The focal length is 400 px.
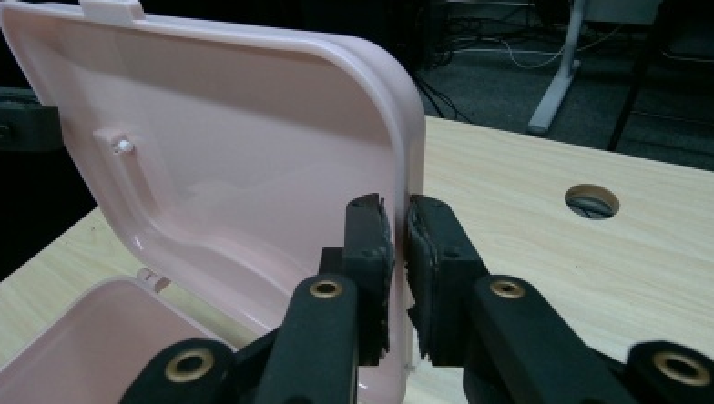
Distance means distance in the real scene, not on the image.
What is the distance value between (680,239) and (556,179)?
12.1 centimetres

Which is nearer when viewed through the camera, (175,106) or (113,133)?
(175,106)

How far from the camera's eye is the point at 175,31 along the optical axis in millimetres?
125

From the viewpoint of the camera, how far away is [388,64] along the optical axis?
0.311 ft

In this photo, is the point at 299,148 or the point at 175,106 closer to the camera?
the point at 299,148

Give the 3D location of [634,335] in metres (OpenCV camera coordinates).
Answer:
(0.216, 0.104, 0.304)

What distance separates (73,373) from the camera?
10.34 inches

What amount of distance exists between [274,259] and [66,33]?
149 millimetres

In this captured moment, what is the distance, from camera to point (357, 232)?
0.085m

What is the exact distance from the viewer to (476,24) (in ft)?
6.781

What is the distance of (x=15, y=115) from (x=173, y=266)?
0.358 feet

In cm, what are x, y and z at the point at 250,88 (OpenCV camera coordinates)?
(-4.3, -4.6, 16.1)

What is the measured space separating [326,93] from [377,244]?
67 mm

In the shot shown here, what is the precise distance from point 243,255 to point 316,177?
84 millimetres

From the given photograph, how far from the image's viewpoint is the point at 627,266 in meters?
0.344

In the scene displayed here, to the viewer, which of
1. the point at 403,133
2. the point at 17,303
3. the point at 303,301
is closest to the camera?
the point at 303,301

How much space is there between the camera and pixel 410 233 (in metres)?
0.092

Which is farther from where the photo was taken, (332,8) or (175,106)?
(332,8)

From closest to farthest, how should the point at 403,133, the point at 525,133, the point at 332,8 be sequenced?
1. the point at 403,133
2. the point at 525,133
3. the point at 332,8

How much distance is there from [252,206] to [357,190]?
75mm

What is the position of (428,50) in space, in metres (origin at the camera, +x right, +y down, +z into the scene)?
(0.332, -0.701, 1.816)

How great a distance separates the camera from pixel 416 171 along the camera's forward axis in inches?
4.01

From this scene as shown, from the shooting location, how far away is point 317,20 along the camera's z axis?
1.624 meters
